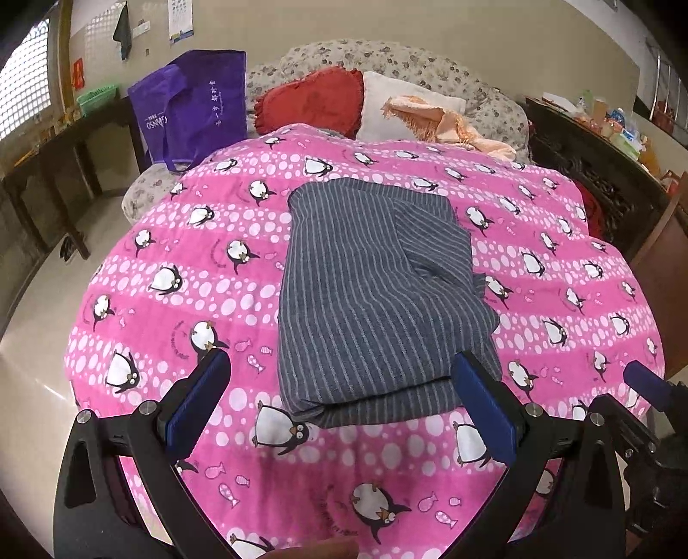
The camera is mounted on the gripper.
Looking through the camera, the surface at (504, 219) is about 40.0 centimetres away.
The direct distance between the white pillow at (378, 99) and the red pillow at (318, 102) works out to 20.7 centimetres.
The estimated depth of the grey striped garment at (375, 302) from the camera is 22.9 centimetres.
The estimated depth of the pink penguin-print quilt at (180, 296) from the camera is 28.8 centimetres.
